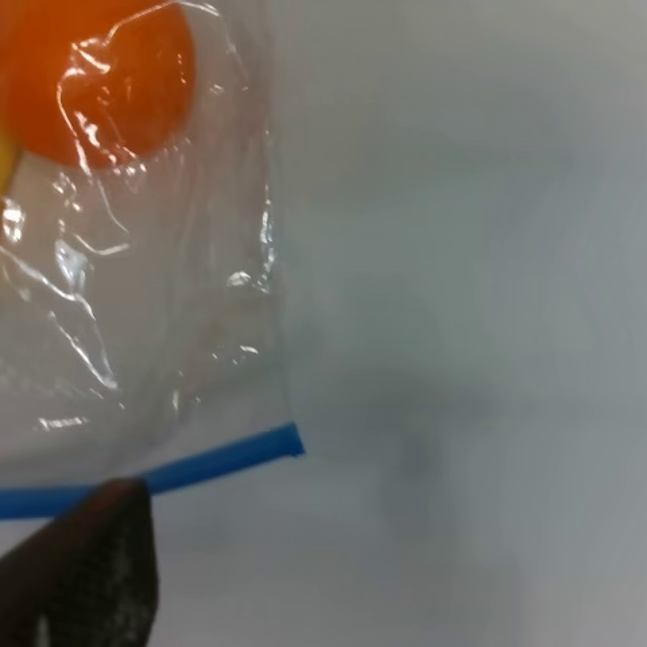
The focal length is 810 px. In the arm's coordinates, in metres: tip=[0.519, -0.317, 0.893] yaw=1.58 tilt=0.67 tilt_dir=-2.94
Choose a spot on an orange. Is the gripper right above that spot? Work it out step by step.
Orange: pixel (88, 76)
Spot straight below the gripper: (482, 544)
Error right in the image ≈ -0.133 m
Error up in the image ≈ 0.163 m
Image right, in the arm's axes = (cos(yaw), sin(yaw)) = (cos(1.58), sin(1.58)) = (-0.009, 1.000)
Image up, in the arm's axes = (-sin(yaw), cos(yaw)) = (-1.000, -0.009)
Move = error right · image right + error up · image up = -0.133 · (-0.009, 1.000) + 0.163 · (-1.000, -0.009) = (-0.162, -0.134) m
Target = tip + move = (0.519, -0.317) + (-0.162, -0.134) = (0.357, -0.451) m
Distance to move = √((-0.162)² + (-0.134)²) = 0.210 m
Lined up (within 0.02 m)? 0.210 ≥ 0.02, so no
